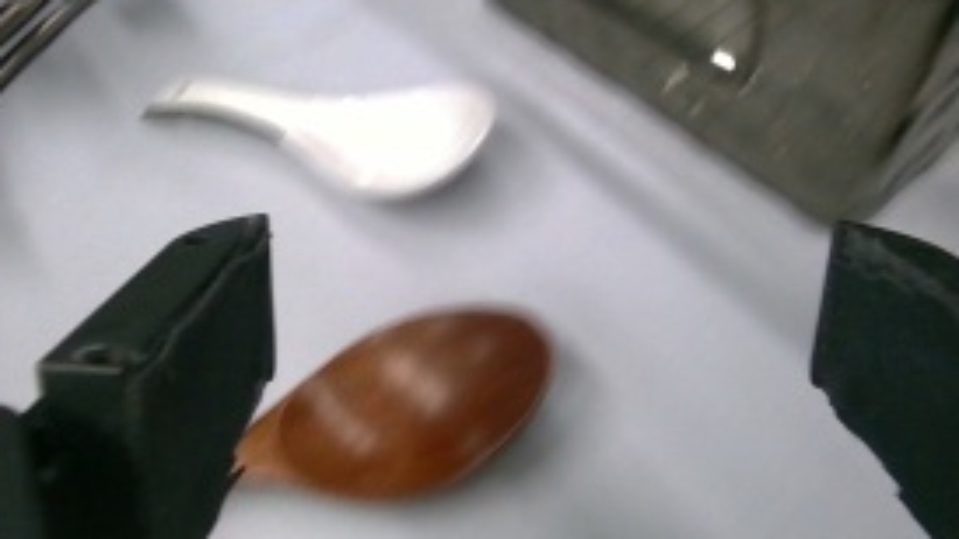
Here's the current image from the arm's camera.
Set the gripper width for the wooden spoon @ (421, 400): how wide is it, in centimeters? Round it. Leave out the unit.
4
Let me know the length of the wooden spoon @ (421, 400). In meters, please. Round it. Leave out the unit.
0.07
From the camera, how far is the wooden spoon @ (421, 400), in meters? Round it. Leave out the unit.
0.17
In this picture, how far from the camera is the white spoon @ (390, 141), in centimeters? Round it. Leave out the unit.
22
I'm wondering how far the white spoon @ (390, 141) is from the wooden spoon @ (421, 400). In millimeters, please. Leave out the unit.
80
